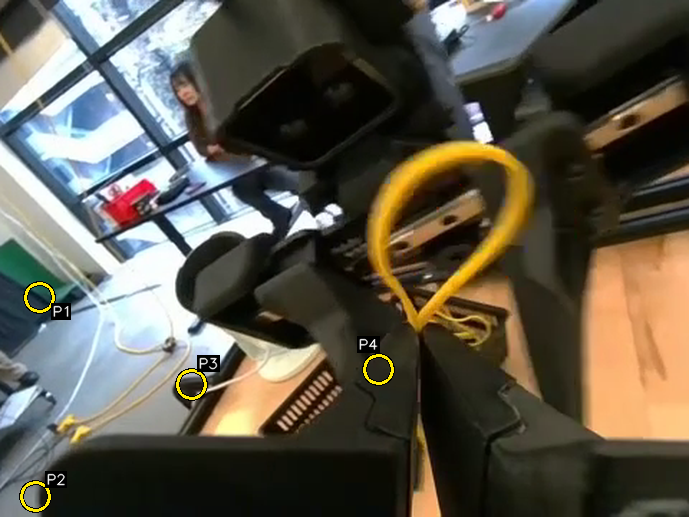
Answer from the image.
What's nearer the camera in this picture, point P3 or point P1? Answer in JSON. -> {"value": "point P3"}
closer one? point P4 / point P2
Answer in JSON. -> {"value": "point P4"}
